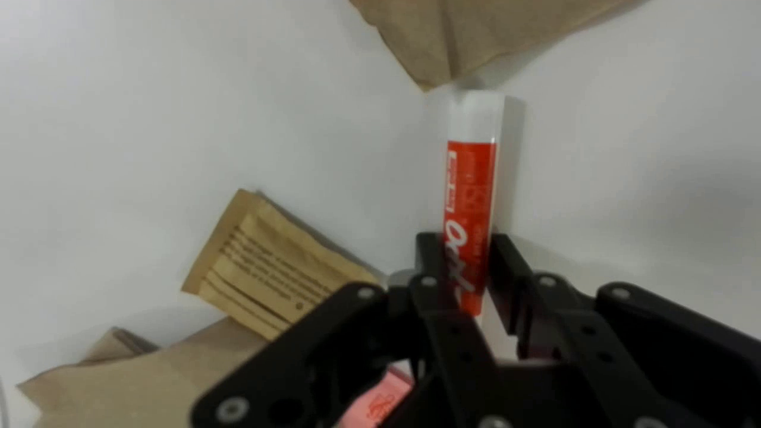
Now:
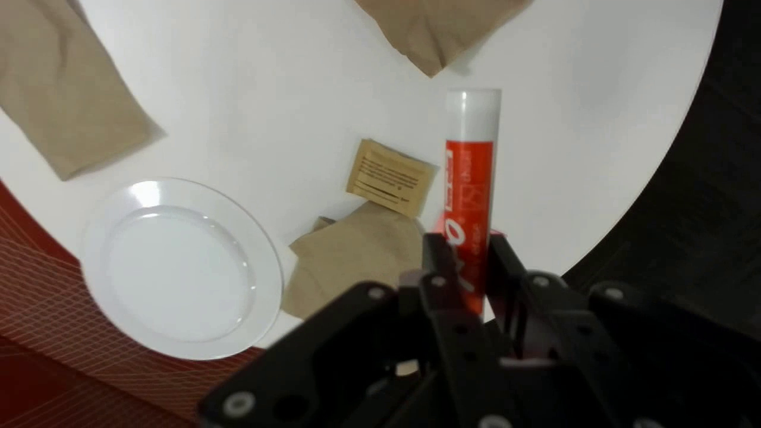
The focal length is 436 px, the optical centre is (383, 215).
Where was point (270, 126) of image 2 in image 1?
[28, 111]
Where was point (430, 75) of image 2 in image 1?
[426, 85]
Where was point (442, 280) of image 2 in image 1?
on the gripper
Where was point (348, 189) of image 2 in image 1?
[189, 285]
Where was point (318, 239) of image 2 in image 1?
[96, 384]
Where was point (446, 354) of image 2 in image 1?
on the gripper
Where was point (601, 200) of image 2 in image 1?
hidden
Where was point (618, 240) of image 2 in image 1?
hidden
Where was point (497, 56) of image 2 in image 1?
[557, 89]
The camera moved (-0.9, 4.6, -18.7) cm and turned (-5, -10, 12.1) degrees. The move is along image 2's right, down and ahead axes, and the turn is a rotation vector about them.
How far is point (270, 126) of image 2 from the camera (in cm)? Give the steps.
In image 1: (28, 111)
Lens distortion: small
Without the rotation = (28, 111) rotated by (5, 10, -12.1) degrees = (119, 147)
Shift in x = 119 - 270 = -151 px
Pixels from centre = 119 - 383 = -264 px
Depth = (focal length × move right - pixels from centre × move ahead) / shift = (436 × (-0.9) - (-264) × (-18.7)) / (-151) = (-392.4 - 4936.8) / (-151) = -5329.2 / (-151) = 35.3 cm
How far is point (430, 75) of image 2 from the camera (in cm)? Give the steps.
In image 1: (426, 85)
Lens distortion: small
Without the rotation = (426, 85) rotated by (5, 10, -12.1) degrees = (472, 23)
Shift in y = 23 - 75 = -52 px
Pixels from centre = 23 - 215 = -192 px
Depth = (focal length × move down - pixels from centre × move ahead) / shift = (436 × 4.6 - (-192) × (-18.7)) / (-52) = (2005.6 - 3590.4) / (-52) = -1584.8 / (-52) = 30.5 cm
